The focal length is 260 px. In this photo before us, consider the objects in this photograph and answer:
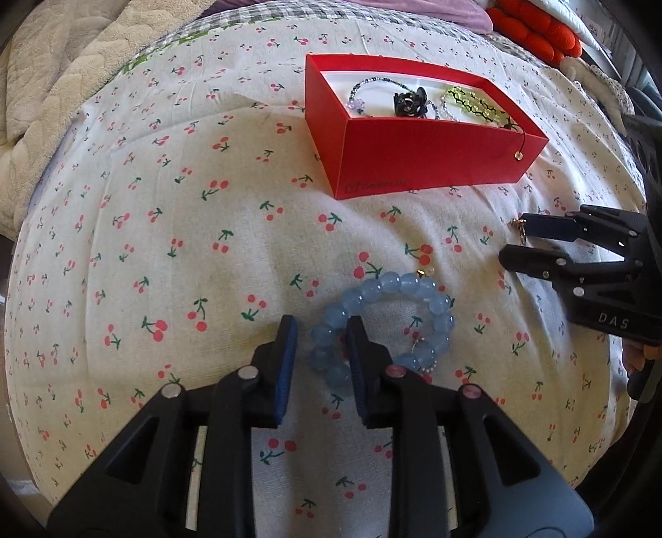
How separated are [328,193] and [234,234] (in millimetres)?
58

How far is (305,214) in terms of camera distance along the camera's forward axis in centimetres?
13.4

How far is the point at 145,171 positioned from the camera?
6.06 inches

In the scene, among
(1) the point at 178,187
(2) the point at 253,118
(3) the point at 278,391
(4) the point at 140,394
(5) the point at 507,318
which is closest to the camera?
(3) the point at 278,391

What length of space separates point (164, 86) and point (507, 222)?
14.69 inches

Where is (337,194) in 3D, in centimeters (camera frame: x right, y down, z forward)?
(1.0, -3.8, 14.1)

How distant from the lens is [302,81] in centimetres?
19.1

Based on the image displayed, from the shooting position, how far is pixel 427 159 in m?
0.128

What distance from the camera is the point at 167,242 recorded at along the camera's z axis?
0.131m

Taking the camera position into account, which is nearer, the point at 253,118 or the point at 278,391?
the point at 278,391

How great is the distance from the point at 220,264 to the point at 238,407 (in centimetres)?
8.1

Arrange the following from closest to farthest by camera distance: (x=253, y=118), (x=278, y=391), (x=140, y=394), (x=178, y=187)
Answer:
(x=278, y=391)
(x=140, y=394)
(x=178, y=187)
(x=253, y=118)

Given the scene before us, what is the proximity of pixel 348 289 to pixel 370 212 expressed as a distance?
0.160 ft

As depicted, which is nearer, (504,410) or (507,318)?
(504,410)

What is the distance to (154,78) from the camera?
205 mm

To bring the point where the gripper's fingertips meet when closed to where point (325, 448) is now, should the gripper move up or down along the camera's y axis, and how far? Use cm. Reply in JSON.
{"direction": "down", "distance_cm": 5.0}

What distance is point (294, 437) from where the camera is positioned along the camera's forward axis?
0.310 feet

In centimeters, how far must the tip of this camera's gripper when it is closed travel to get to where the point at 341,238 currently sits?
4.8

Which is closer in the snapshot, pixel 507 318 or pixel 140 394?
pixel 140 394

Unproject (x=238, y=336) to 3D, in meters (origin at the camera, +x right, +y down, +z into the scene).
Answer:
(-0.039, 0.036, 0.112)

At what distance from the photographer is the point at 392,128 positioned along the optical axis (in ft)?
0.346

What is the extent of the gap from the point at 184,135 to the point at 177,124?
0.95 inches

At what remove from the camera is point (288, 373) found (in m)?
0.086

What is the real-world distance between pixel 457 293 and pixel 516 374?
0.220 ft

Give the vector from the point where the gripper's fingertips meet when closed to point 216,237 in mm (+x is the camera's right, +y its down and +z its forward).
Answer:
(-56, -47, 1)

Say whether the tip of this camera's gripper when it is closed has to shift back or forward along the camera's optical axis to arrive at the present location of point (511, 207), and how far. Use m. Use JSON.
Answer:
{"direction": "forward", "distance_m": 0.024}

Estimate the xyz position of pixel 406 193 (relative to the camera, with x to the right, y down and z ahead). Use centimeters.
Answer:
(5.4, -4.2, 15.0)
